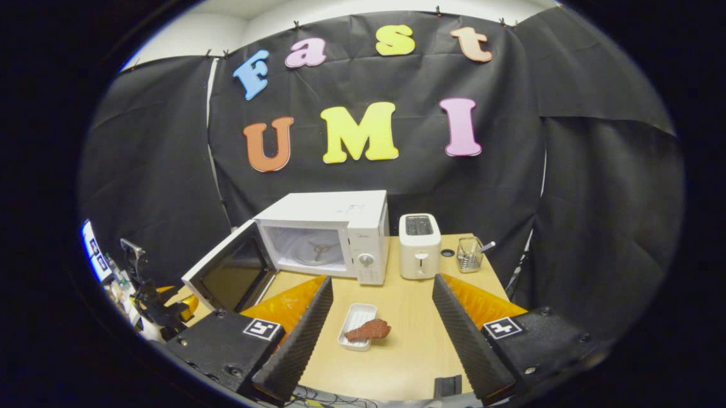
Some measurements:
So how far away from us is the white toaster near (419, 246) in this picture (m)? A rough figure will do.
Approximately 0.54 meters.
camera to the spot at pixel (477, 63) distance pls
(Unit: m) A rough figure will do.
0.64 meters, roughly.
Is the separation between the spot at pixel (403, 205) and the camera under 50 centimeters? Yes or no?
No.
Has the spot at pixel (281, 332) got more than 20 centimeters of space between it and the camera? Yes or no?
No.
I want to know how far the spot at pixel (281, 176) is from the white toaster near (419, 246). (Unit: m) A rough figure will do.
Somewhere around 0.80 meters.
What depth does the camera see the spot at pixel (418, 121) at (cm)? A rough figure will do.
It's 83 centimeters away.
